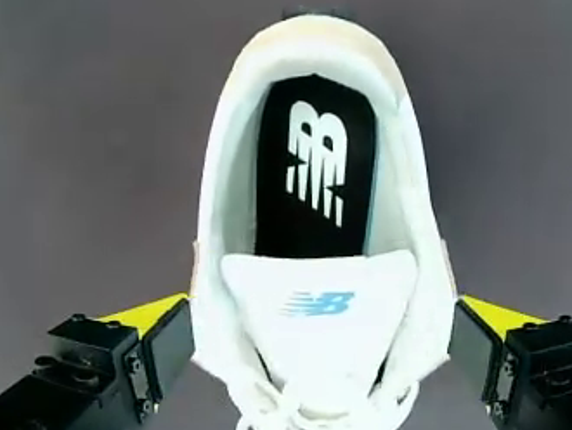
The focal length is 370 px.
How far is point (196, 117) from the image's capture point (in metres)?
0.215

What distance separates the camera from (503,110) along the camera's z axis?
19.9cm

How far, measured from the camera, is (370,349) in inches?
5.72

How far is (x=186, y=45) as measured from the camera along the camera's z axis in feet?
0.673

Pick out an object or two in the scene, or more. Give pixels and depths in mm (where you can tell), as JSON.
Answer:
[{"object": "laces", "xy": [307, 410]}, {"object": "dark insole", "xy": [307, 169], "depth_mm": 173}, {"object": "tongue", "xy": [316, 302], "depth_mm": 133}]

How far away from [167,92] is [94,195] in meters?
0.089

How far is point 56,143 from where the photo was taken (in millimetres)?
226

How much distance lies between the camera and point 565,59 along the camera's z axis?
18.6 cm

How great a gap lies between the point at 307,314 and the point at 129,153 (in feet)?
0.528

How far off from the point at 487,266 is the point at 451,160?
0.265ft

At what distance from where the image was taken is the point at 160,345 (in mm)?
92

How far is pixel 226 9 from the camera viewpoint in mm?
198

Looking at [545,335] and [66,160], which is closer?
[545,335]

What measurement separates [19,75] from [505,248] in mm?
387

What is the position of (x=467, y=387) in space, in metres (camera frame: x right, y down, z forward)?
(0.141, 0.146, 0.248)

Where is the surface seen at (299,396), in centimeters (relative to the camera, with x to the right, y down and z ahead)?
(0.4, 8.7, 16.0)

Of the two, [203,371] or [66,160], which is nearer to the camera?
[66,160]

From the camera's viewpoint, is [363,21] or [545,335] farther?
[363,21]
